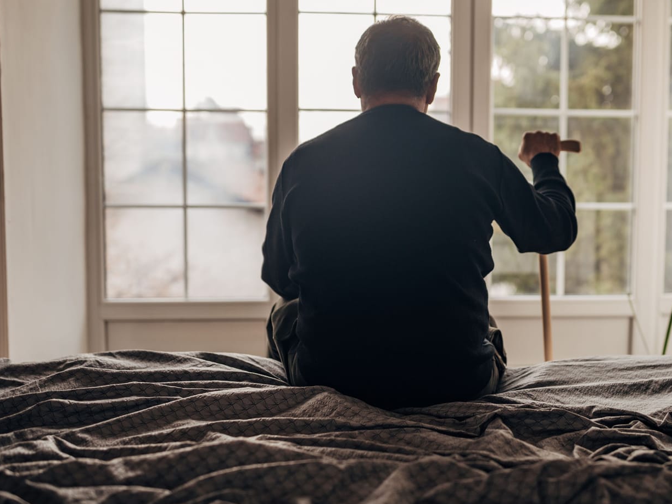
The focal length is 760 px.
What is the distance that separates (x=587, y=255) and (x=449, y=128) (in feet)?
6.99

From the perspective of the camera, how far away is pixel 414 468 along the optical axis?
106 cm

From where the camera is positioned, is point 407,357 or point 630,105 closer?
point 407,357

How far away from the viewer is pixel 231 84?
3.40m

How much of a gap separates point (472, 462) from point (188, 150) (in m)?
2.60

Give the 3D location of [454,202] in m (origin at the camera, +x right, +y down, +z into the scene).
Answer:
(0.23, -0.10, 1.46)

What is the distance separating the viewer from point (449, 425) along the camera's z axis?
1.34 m

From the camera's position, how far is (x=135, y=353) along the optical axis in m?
1.79

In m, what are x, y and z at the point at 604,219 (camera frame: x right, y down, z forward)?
(1.25, -0.15, 3.40)

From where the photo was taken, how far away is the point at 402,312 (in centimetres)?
143

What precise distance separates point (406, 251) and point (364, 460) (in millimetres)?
457

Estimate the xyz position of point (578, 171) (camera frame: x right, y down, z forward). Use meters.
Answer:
(1.12, -0.37, 3.40)

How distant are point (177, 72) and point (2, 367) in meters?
2.01

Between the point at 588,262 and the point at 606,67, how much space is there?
89 cm

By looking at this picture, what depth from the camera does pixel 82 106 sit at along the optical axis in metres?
3.39

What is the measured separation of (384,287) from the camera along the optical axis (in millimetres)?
1430

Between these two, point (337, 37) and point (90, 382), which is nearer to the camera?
point (90, 382)

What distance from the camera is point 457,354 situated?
1.46 metres

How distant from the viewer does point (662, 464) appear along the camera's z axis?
111 cm

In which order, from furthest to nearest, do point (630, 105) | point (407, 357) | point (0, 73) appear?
1. point (630, 105)
2. point (0, 73)
3. point (407, 357)

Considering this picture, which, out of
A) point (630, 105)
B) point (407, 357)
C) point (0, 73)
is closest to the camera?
point (407, 357)

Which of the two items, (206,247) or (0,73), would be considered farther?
(206,247)

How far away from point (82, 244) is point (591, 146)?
232 cm
